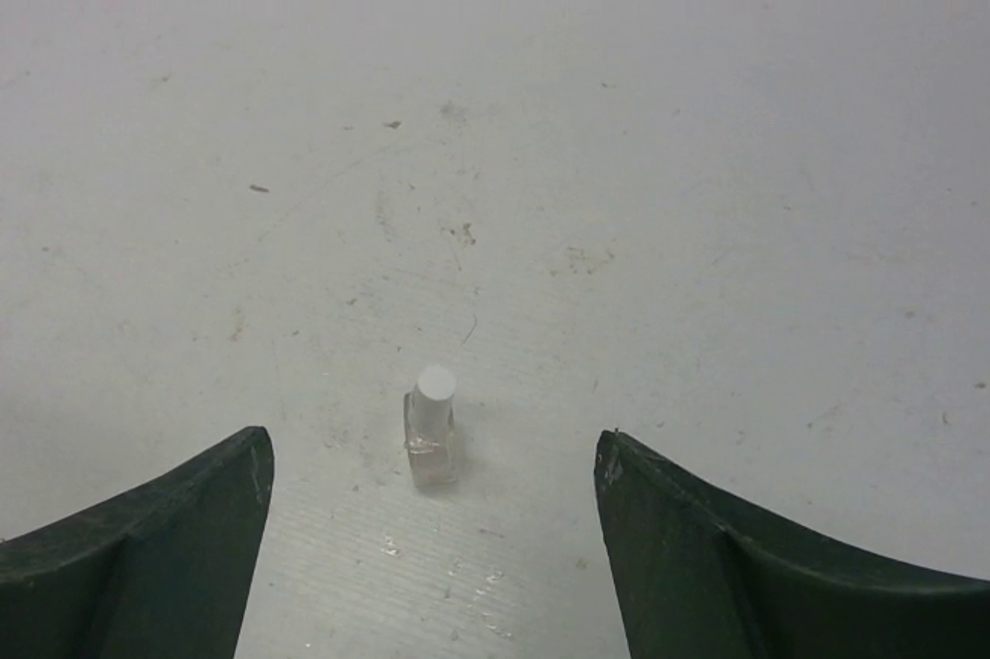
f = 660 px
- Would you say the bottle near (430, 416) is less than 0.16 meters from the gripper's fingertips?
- yes
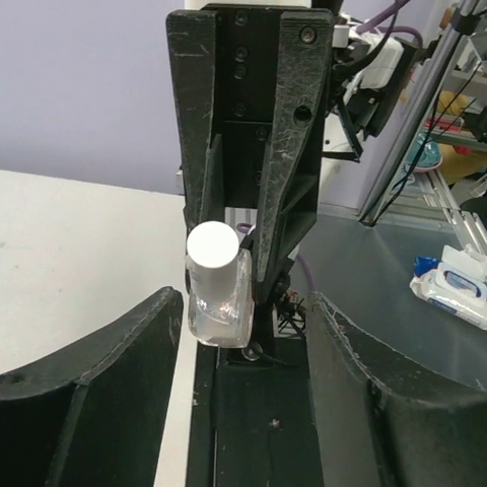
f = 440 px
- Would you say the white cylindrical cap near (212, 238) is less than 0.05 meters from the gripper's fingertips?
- yes
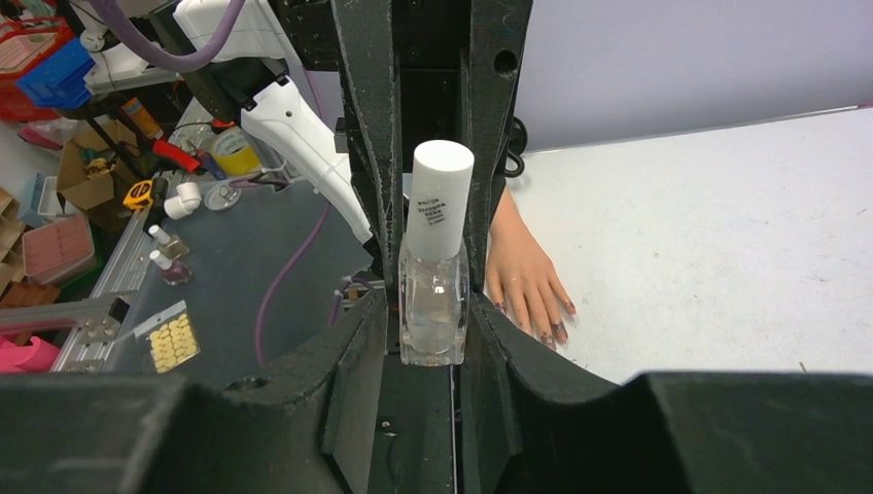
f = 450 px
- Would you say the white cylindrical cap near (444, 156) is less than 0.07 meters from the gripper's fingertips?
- yes
